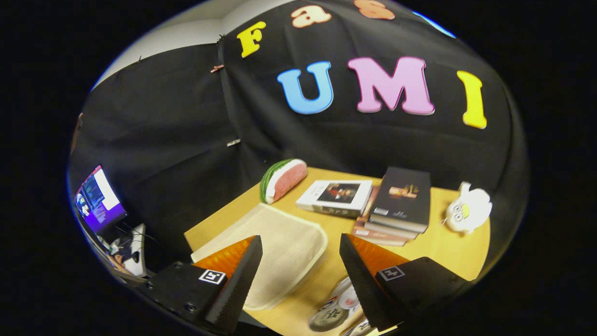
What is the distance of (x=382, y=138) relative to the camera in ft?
2.089

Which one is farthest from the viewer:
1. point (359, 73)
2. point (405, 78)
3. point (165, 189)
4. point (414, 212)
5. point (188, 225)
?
point (188, 225)

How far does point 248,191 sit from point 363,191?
638 mm

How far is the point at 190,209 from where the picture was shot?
886mm

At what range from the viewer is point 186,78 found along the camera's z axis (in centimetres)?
74.1

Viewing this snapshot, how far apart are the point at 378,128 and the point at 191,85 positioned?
1244mm

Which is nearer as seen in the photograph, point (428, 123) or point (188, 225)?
point (428, 123)

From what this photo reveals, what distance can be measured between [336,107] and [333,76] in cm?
17.7

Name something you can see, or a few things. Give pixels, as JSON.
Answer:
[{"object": "tabletop", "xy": [452, 243]}]

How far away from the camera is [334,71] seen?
0.595m

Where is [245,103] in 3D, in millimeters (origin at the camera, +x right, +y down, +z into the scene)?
(-365, -518, 961)

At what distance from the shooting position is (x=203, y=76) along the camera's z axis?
838 mm

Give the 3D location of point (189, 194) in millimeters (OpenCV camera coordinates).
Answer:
(-756, 199, 888)

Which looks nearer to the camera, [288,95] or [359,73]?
[359,73]

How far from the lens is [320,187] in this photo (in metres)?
0.639

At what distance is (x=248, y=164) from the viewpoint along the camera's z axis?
3.946ft

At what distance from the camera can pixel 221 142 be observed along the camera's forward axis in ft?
3.457

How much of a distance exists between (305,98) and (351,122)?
0.910 feet
